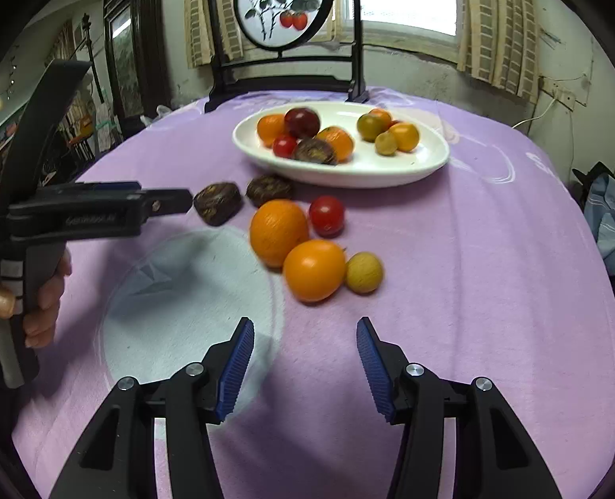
how far apart the red cherry tomato at pixel 327,215 and the small pale yellow fruit at pixel 364,272
About 0.055m, straight-line.
What is the Euclidean distance between the mandarin at pixel 279,232 and the smooth orange tomato at pixel 314,269?
Looks like 0.033m.
How far does the camera sit from the red cherry tomato at pixel 327,215?
About 0.177m.
Less than 0.3m from the camera: is that where the mandarin at pixel 279,232 is? (yes/no)
Yes
